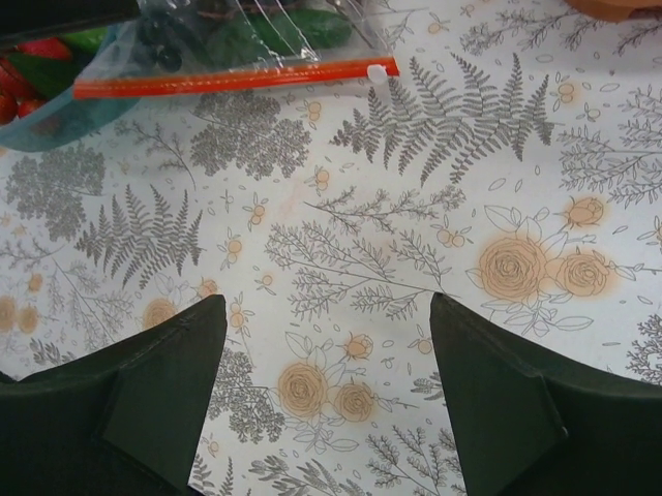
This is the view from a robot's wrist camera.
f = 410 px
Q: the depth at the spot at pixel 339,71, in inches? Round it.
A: 12 in
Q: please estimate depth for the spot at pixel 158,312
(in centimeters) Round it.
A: 36 cm
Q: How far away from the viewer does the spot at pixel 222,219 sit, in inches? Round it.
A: 14 in
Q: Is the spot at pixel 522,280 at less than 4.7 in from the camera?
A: no
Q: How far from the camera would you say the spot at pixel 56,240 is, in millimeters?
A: 420 mm
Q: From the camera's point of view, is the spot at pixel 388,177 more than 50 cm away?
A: no
